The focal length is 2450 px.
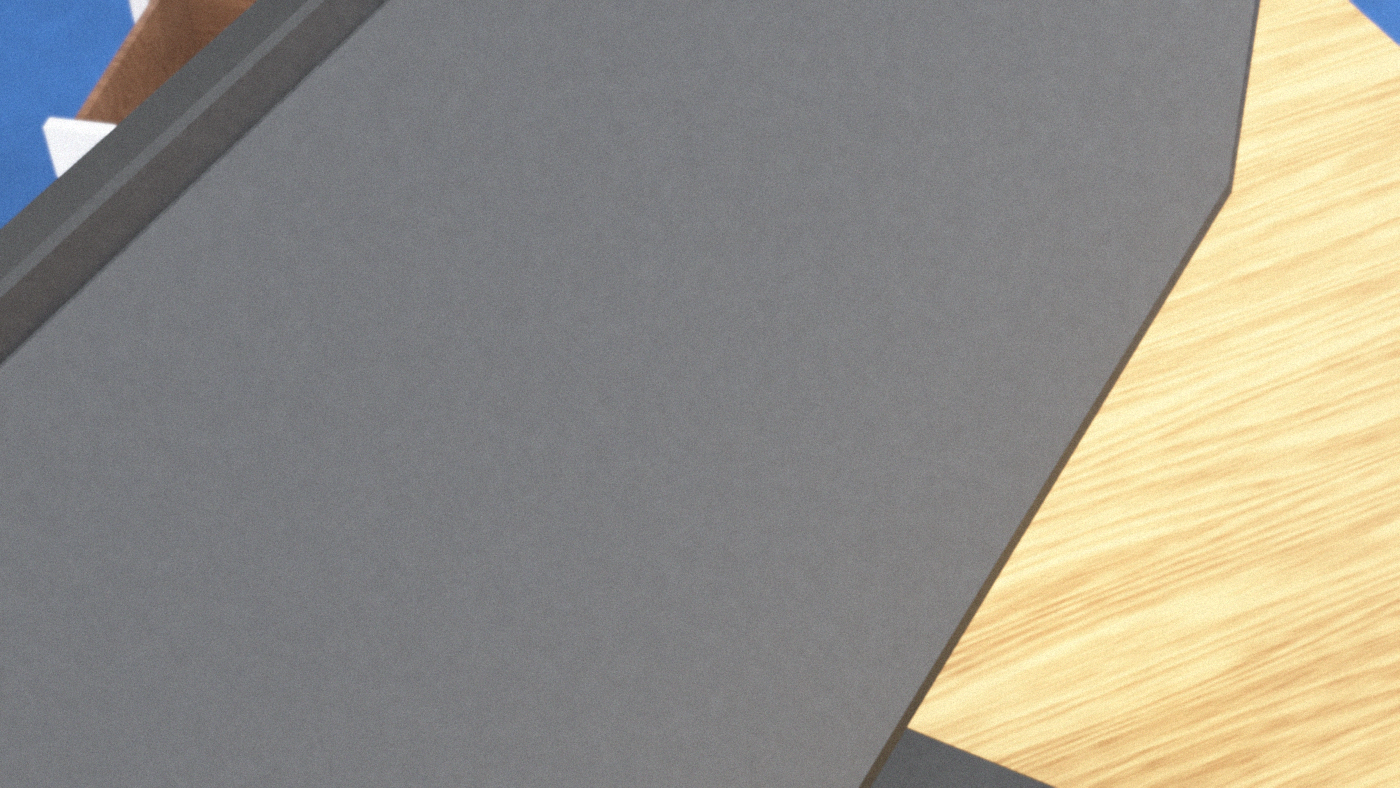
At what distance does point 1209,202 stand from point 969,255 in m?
0.253

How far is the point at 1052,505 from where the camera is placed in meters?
0.904

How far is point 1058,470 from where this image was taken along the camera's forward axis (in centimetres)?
76.4

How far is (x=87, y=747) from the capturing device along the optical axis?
324 millimetres

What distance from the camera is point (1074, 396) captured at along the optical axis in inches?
29.52

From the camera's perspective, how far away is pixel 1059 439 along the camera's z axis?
0.750 m

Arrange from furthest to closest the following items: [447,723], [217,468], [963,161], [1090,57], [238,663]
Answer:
[1090,57], [963,161], [447,723], [238,663], [217,468]

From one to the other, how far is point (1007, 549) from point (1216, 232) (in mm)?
317

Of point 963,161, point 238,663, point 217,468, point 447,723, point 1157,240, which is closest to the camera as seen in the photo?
point 217,468

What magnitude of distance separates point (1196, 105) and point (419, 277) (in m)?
0.458

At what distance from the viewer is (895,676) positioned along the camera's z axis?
0.670m

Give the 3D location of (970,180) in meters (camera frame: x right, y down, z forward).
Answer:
(0.065, -0.051, 0.586)

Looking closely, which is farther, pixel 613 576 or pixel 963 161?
pixel 963 161

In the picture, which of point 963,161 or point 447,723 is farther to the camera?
point 963,161

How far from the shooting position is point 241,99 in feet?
1.011

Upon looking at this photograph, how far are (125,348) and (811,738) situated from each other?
1.126 feet

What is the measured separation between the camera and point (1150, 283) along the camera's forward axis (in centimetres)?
79.2

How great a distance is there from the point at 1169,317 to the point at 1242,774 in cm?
22.3

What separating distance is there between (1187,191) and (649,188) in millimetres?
410

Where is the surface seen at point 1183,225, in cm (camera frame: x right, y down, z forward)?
(15.9, -5.6, 80.8)

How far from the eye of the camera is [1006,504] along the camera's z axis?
0.718 m

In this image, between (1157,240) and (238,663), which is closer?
(238,663)

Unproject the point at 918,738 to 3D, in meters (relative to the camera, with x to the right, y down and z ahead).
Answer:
(0.073, 0.115, 0.818)
